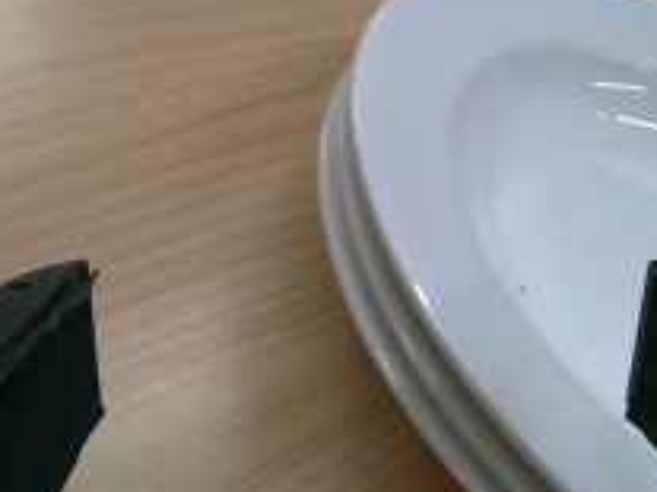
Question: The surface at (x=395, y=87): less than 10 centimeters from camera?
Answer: no

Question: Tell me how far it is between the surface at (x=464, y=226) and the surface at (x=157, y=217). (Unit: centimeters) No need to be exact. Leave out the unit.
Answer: 8

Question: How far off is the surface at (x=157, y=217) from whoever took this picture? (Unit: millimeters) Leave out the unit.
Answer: 180

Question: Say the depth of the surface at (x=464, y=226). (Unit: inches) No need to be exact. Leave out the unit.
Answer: 6

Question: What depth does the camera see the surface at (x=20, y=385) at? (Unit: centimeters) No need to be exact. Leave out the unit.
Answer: 7

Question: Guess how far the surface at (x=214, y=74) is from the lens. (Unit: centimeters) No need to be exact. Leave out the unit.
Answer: 22

